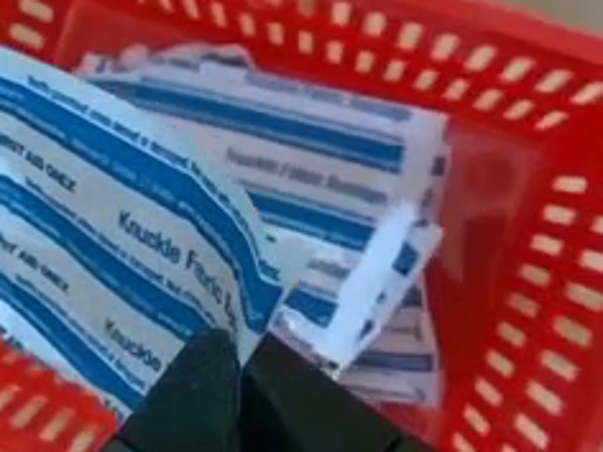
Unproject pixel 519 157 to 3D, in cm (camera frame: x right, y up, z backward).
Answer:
(5.0, 1.6, -20.4)

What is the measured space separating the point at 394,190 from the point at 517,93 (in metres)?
0.034

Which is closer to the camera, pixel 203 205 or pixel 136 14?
pixel 203 205

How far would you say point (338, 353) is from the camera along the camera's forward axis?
190 millimetres

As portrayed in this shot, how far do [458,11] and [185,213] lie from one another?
6.4cm

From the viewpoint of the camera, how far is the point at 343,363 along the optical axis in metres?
0.192

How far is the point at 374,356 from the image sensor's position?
0.671ft

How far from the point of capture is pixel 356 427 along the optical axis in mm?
80

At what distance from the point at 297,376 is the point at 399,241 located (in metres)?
0.105

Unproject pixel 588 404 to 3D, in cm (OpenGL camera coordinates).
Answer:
(5.0, -3.2, -15.7)

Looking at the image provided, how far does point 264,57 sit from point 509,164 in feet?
0.207

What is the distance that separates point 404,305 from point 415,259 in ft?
0.046

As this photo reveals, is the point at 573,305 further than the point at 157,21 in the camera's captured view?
No

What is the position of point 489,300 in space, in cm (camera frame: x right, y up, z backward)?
(4.3, -1.8, -20.6)

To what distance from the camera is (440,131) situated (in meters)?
0.197

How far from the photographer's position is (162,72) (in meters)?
0.194

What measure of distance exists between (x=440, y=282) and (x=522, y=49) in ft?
0.220

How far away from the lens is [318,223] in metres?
0.197

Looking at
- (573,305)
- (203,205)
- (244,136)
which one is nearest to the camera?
(203,205)

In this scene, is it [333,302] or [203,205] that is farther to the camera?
[333,302]

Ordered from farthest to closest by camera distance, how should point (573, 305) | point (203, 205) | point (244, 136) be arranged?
1. point (244, 136)
2. point (573, 305)
3. point (203, 205)

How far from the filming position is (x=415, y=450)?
0.247 feet

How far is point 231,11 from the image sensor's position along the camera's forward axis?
0.610ft
